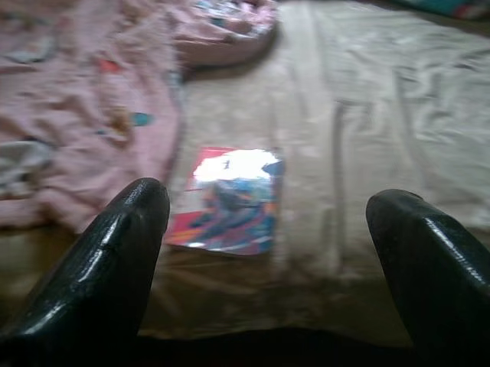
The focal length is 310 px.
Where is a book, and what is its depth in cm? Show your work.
Position in the image: (225, 215)
Opposite edges: (182, 193), (276, 206)
Size in pixels = sqrt((276 - 182)^2 + (206 - 193)^2) = 95 px
Real size: about 14.8 cm
Distance = focal length * real size / size in pixels = 310 * 14.8 / 95 = 48.3 cm
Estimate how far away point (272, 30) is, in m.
0.811
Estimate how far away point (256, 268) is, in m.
0.414
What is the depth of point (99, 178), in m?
0.482
